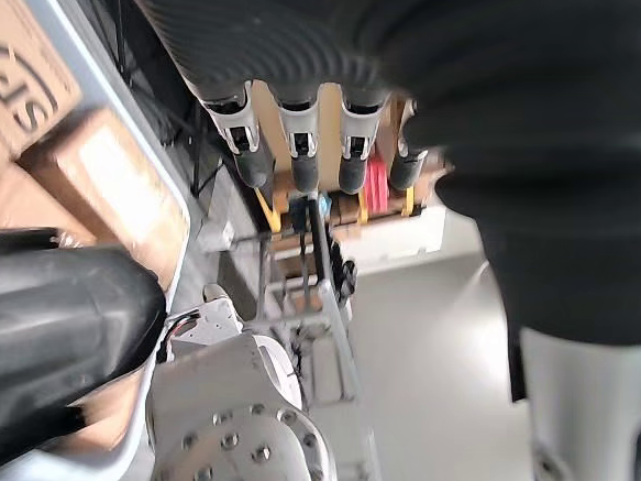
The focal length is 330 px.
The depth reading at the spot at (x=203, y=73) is 3 inches.
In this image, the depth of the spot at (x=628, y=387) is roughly 2 inches.
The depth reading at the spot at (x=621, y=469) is 2 inches.
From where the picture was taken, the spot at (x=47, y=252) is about 6 inches away.
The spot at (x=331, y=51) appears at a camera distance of 3 inches.
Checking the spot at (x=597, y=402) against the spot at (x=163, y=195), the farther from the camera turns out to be the spot at (x=163, y=195).
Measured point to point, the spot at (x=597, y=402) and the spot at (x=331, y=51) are 3 inches apart.
